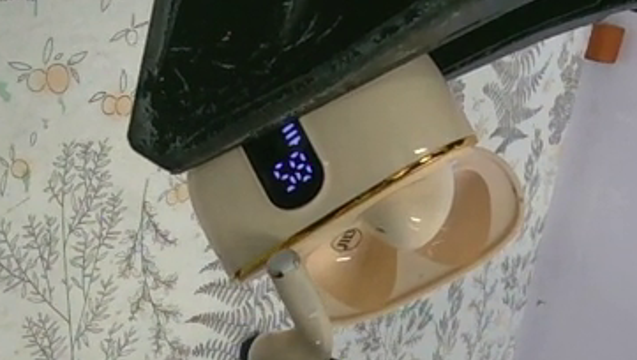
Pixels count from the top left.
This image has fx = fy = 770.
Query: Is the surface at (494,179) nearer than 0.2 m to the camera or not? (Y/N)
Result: Y
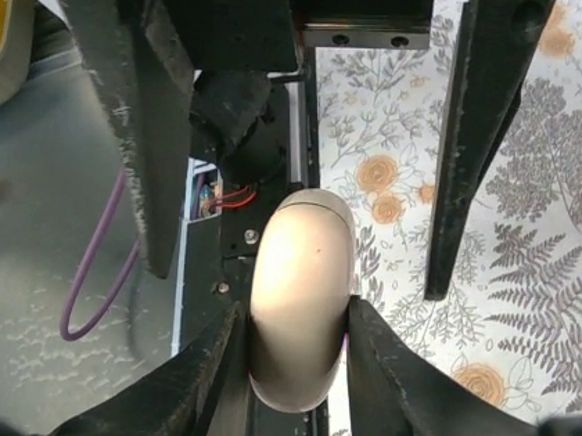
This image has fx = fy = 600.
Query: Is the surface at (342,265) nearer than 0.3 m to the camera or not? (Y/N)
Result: Y
